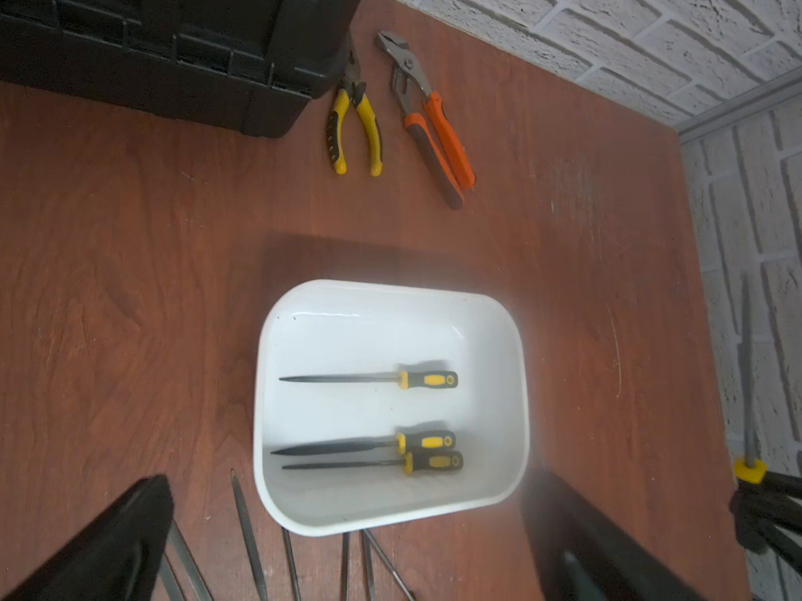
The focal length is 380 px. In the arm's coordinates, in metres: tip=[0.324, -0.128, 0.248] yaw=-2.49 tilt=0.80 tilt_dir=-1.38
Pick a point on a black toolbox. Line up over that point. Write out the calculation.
Black toolbox: pixel (174, 18)
Going straight down, the gripper lands at: (225, 406)
Error right in the picture ≈ -0.057 m
Error up in the picture ≈ 0.208 m
Picture right, in the arm's axes = (cos(yaw), sin(yaw)) = (cos(-2.49), sin(-2.49)) = (-0.795, -0.606)
Picture up, in the arm's axes = (-sin(yaw), cos(yaw)) = (0.606, -0.795)
Move = error right · picture right + error up · picture up = -0.057 · (-0.795, -0.606) + 0.208 · (0.606, -0.795) = (0.171, -0.131) m
New position = tip + move = (0.324, -0.128) + (0.171, -0.131) = (0.495, -0.259) m
Distance to move = √(0.171² + (-0.131)²) = 0.215 m
Lined up before the move (within 0.02 m)? 0.215 ≥ 0.02, so no
